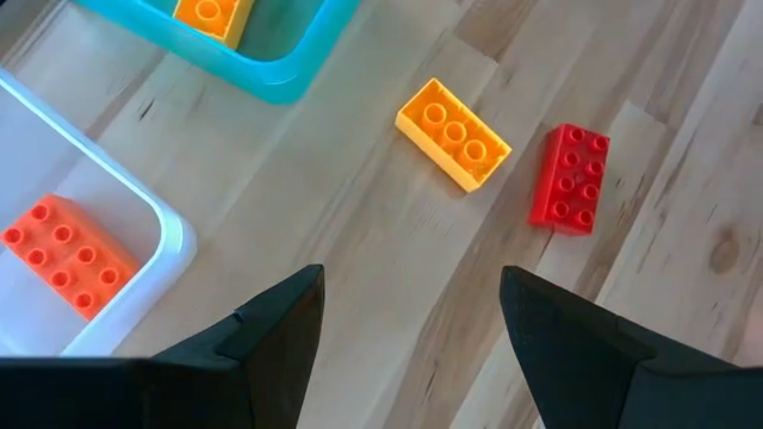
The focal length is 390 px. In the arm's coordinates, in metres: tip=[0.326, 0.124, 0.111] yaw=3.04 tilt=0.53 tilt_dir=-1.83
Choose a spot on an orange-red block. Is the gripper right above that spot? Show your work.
Orange-red block: at (66, 253)
Spot straight below the gripper: (383, 285)
Offset right in the image ≈ -0.165 m
Offset up in the image ≈ 0.016 m
Image right, in the arm's axes = (cos(yaw), sin(yaw)) = (cos(3.04), sin(3.04)) = (-0.995, 0.101)
Image up, in the arm's axes = (-sin(yaw), cos(yaw)) = (-0.101, -0.995)
Move = offset right × image right + offset up × image up = -0.165 × (-0.995, 0.101) + 0.016 × (-0.101, -0.995) = (0.163, -0.033) m
Target = tip + move = (0.326, 0.124) + (0.163, -0.033) = (0.489, 0.091) m
Distance to move = √(0.163² + (-0.033)²) = 0.166 m
Lined up (within 0.02 m)? 0.166 ≥ 0.02, so no
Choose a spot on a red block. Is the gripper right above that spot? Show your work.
Red block: at (570, 179)
Spot straight below the gripper: (383, 285)
Offset right in the image ≈ 0.112 m
Offset up in the image ≈ 0.062 m
Image right, in the arm's axes = (cos(yaw), sin(yaw)) = (cos(3.04), sin(3.04)) = (-0.995, 0.101)
Image up, in the arm's axes = (-sin(yaw), cos(yaw)) = (-0.101, -0.995)
Move = offset right × image right + offset up × image up = 0.112 × (-0.995, 0.101) + 0.062 × (-0.101, -0.995) = (-0.118, -0.050) m
Target = tip + move = (0.326, 0.124) + (-0.118, -0.050) = (0.208, 0.074) m
Distance to move = √((-0.118)² + (-0.050)²) = 0.128 m
Lined up (within 0.02 m)? 0.128 ≥ 0.02, so no
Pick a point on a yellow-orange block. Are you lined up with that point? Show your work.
Yellow-orange block: at (453, 135)
Spot straight below the gripper: (383, 285)
Offset right in the image ≈ 0.042 m
Offset up in the image ≈ 0.089 m
Image right, in the arm's axes = (cos(yaw), sin(yaw)) = (cos(3.04), sin(3.04)) = (-0.995, 0.101)
Image up, in the arm's axes = (-sin(yaw), cos(yaw)) = (-0.101, -0.995)
Move = offset right × image right + offset up × image up = 0.042 × (-0.995, 0.101) + 0.089 × (-0.101, -0.995) = (-0.051, -0.084) m
Target = tip + move = (0.326, 0.124) + (-0.051, -0.084) = (0.275, 0.040) m
Distance to move = √((-0.051)² + (-0.084)²) = 0.098 m
Lined up (within 0.02 m)? 0.098 ≥ 0.02, so no
